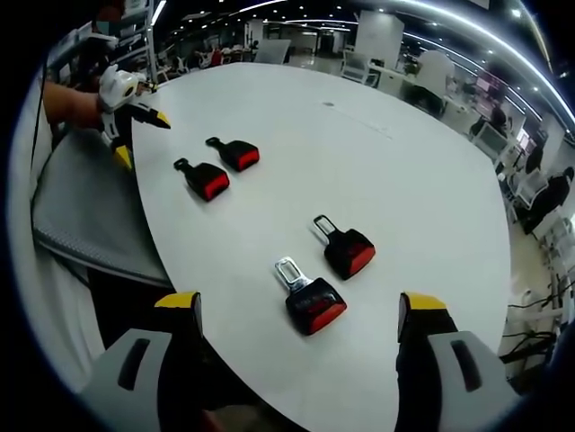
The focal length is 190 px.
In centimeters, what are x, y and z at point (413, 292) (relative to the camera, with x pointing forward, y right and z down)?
(21.0, 16.7, 10.4)

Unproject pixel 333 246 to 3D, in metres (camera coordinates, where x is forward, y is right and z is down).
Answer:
(0.225, 0.049, 0.036)

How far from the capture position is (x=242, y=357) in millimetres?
154

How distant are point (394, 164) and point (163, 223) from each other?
497mm

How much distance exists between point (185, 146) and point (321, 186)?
1.104 feet

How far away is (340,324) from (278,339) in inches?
2.78

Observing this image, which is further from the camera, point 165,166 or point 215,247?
point 165,166

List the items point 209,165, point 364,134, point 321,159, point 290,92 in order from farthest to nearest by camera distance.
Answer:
1. point 290,92
2. point 364,134
3. point 321,159
4. point 209,165

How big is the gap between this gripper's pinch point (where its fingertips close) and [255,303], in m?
0.090

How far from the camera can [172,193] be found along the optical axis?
28.8cm

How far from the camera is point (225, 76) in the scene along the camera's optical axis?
0.862 m

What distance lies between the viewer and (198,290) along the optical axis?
195mm

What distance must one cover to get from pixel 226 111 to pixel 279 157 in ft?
1.030

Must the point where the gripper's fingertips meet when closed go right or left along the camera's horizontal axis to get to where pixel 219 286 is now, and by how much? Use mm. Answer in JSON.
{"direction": "left", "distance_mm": 90}

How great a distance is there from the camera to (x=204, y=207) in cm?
27.5

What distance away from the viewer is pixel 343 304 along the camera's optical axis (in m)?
0.184

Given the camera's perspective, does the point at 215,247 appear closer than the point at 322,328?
No

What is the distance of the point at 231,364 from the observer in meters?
0.147

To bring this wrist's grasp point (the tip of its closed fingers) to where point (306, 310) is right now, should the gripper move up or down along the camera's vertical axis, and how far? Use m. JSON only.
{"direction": "down", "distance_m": 0.033}

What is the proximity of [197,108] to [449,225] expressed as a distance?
817 millimetres

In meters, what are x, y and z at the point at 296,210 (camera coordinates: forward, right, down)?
(0.284, 0.006, -0.009)

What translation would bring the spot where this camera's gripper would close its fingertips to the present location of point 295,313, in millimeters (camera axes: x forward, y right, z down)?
(52, -2, 38)

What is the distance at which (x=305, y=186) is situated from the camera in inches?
12.55

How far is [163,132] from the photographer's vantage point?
43.5 cm

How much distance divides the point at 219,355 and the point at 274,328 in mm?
70

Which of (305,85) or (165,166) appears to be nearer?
(165,166)

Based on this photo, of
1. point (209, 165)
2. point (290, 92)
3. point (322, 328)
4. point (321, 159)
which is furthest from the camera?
point (290, 92)
